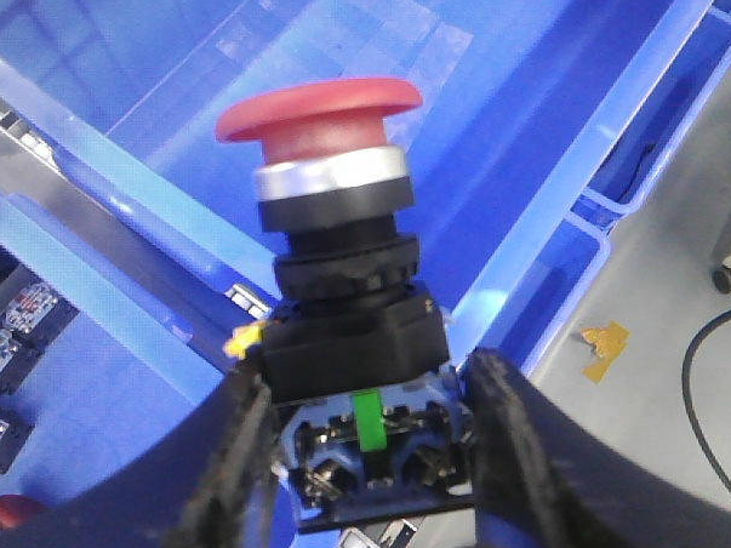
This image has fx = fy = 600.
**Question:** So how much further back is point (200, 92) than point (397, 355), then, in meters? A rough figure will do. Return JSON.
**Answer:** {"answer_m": 0.4}

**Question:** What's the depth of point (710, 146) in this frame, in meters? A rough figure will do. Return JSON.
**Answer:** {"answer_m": 1.4}

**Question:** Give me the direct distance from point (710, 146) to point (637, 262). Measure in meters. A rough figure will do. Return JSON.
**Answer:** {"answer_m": 0.3}

